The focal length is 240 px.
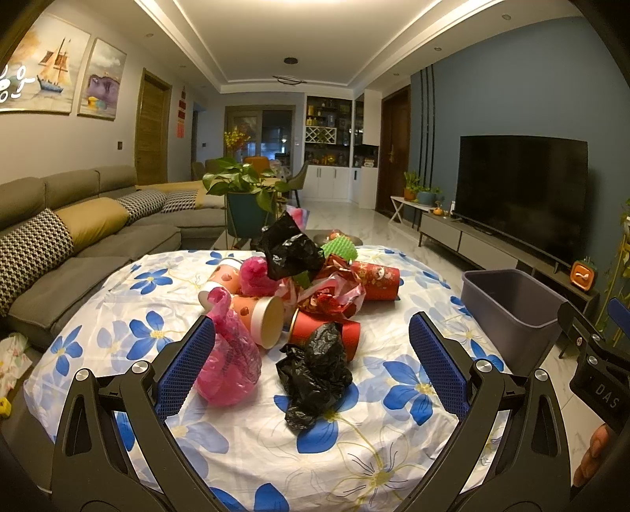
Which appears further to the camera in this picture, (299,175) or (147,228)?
(299,175)

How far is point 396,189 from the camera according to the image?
3840mm

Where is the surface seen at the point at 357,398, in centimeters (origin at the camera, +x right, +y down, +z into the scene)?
(4.9, 16.4, 22.9)

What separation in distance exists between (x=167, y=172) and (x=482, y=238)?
401.9 centimetres

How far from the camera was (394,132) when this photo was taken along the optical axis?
370.0cm

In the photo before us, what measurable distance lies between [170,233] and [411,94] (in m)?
3.697

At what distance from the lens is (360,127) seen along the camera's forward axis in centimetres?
440.7

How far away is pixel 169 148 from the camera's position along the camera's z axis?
295.9 centimetres

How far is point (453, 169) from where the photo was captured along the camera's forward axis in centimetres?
230.3

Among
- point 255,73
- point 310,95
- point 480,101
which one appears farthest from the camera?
point 310,95

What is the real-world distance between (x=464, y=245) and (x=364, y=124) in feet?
11.300

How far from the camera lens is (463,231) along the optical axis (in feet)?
5.779

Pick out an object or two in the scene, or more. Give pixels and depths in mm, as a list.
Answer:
- flowered tablecloth [244, 441]: 174 mm
- potted plant [244, 197]: 712 mm
- sofa [125, 243]: 1095 mm
- pink bag [230, 364]: 221 mm
- grey bin [512, 303]: 446 mm
- crumpled black bag [315, 370]: 230 mm

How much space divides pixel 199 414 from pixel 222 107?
550.5 cm

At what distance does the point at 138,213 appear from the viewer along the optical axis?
157.1cm

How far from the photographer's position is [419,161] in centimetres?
298.8

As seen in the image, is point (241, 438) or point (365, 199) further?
point (365, 199)

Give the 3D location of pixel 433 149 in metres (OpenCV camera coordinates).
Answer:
(1.567, -1.325, 2.648)
